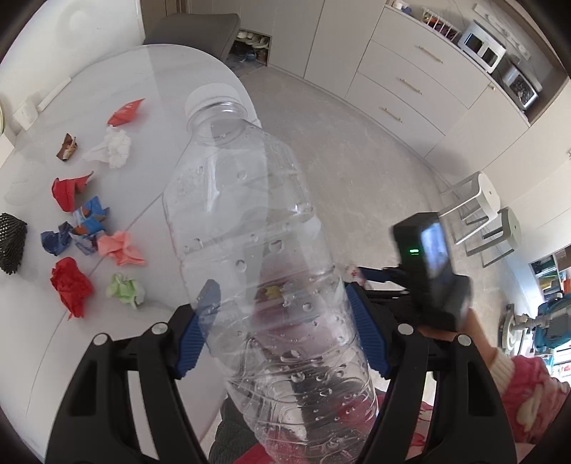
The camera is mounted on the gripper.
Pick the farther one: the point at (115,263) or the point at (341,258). point at (341,258)
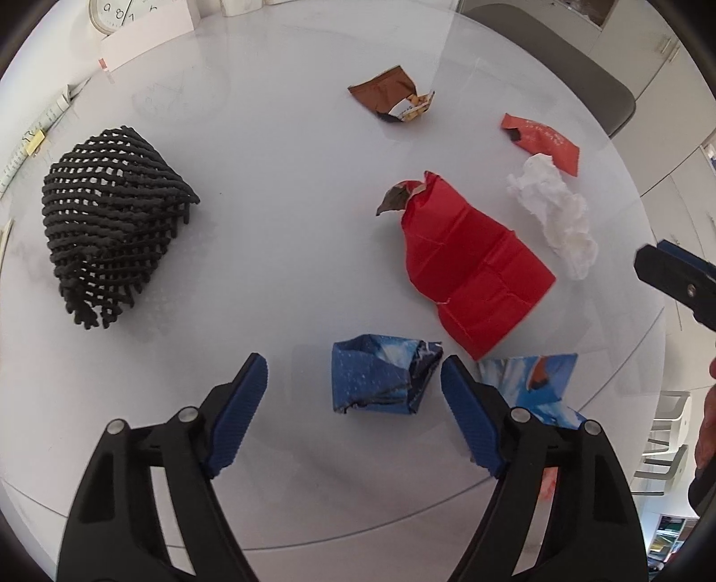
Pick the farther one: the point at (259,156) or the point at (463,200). point at (259,156)
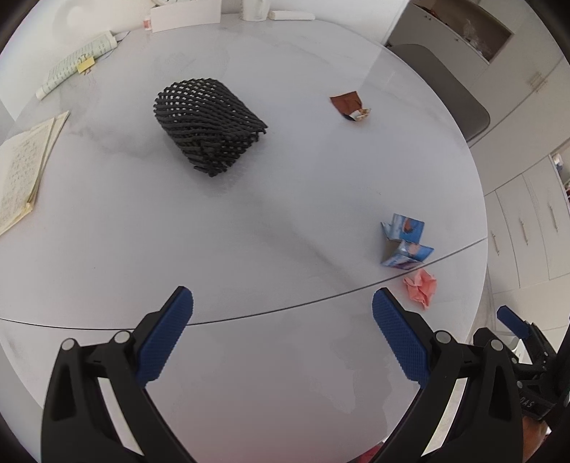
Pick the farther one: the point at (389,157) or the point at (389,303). point at (389,157)
